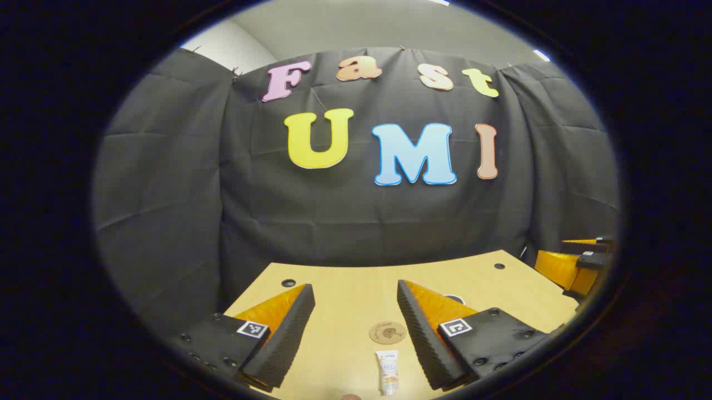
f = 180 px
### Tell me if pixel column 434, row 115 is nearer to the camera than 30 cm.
Nope

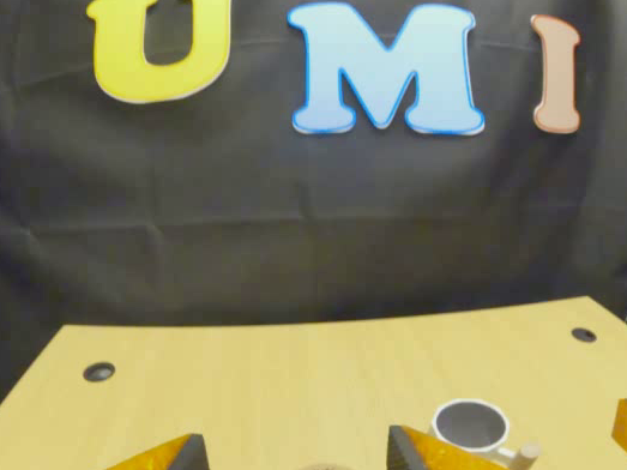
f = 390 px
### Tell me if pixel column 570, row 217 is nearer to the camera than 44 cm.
Nope

